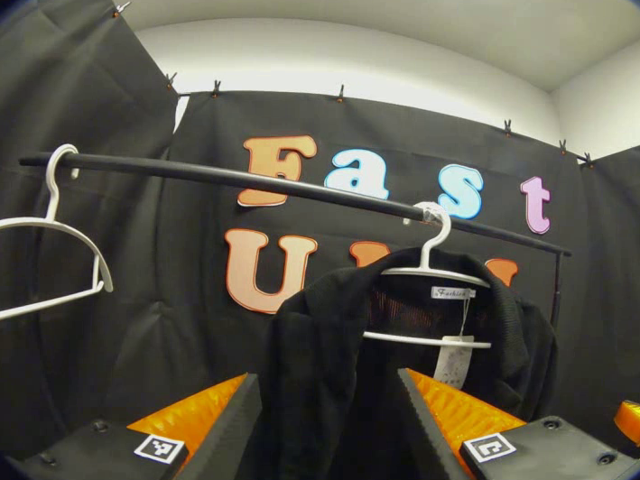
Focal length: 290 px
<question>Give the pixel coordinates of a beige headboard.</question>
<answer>I don't see the beige headboard anywhere in the frame.</answer>
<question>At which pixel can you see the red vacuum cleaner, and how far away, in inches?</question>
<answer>I don't see a red vacuum cleaner.</answer>
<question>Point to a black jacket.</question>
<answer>(329, 403)</answer>
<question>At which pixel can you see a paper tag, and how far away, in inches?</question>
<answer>(453, 360), 11.9 in</answer>
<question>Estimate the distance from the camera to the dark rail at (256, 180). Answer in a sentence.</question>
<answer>In this image, the depth of the dark rail at (256, 180) is roughly 10.9 in.</answer>
